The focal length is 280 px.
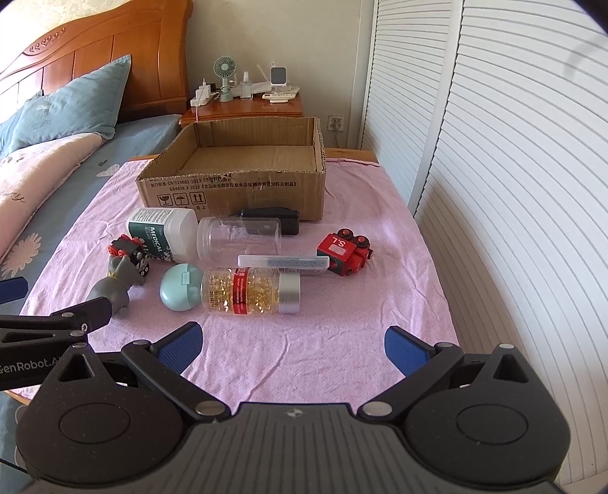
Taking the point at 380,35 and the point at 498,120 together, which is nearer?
the point at 498,120

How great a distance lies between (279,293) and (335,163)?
350 millimetres

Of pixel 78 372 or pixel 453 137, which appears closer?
pixel 78 372

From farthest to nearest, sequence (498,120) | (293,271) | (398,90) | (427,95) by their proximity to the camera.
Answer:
1. (398,90)
2. (427,95)
3. (498,120)
4. (293,271)

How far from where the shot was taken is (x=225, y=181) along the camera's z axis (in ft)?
1.10

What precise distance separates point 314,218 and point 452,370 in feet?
1.05

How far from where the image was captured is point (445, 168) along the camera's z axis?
0.58 meters

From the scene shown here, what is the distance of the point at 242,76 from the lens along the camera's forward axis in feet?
3.71

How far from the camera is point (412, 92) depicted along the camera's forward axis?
0.74 meters

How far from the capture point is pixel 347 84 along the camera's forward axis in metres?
1.21

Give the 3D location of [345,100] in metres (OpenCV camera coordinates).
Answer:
(0.265, -0.830, 1.284)

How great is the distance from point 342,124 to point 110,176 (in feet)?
3.83

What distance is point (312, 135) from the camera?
1.744 ft

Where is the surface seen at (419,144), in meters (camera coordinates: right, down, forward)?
(0.387, -0.358, 0.758)

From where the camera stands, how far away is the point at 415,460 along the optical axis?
4.0 centimetres

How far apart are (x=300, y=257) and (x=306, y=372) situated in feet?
0.36

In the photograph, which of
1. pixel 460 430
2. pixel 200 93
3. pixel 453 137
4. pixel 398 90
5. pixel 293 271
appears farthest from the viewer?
pixel 200 93

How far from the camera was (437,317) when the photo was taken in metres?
0.27

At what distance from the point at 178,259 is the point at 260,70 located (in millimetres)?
1235

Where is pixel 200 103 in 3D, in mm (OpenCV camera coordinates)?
(-401, -670, 1027)

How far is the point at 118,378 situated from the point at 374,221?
37.4cm

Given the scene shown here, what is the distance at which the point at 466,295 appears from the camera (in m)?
0.52
